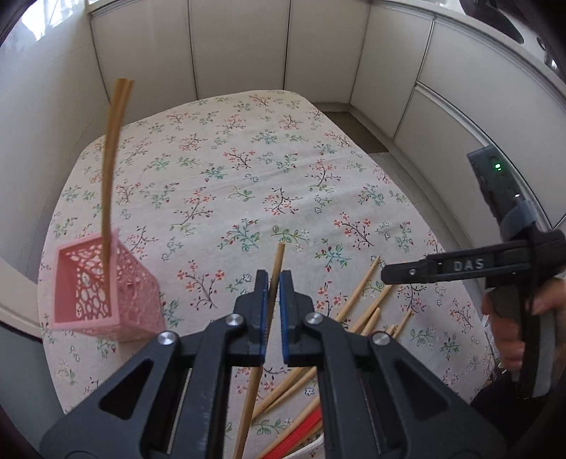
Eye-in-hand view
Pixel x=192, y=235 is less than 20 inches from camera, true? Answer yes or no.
Yes
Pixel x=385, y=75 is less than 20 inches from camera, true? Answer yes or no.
No
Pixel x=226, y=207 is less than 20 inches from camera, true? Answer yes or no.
Yes
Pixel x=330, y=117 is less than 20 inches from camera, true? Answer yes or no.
No
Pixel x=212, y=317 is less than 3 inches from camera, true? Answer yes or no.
No
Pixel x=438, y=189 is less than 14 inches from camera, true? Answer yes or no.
No
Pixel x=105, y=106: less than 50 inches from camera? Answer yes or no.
Yes
